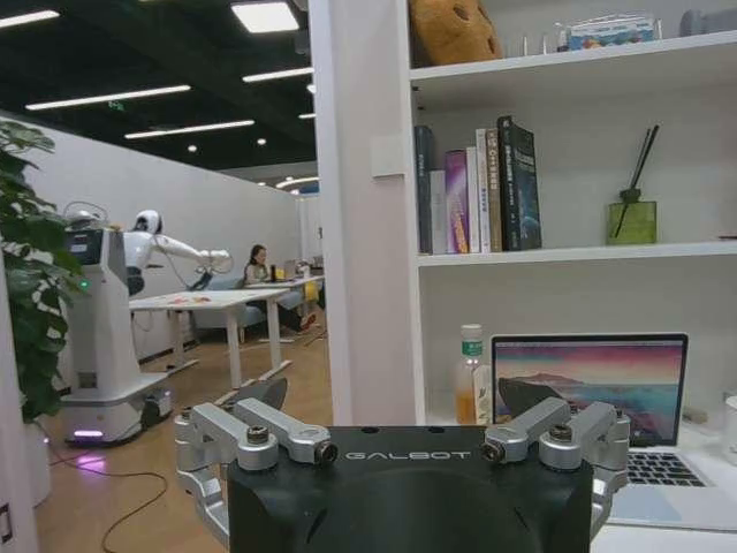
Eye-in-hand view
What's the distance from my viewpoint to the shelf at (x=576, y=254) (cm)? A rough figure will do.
approx. 80 cm

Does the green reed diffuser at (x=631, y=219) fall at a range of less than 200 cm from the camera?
yes

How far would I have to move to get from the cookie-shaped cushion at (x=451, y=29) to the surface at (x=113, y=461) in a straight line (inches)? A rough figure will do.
approx. 107 in

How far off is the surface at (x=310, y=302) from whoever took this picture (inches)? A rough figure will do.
approx. 252 in

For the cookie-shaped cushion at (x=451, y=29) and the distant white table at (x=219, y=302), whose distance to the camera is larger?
the distant white table

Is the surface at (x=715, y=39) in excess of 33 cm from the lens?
yes

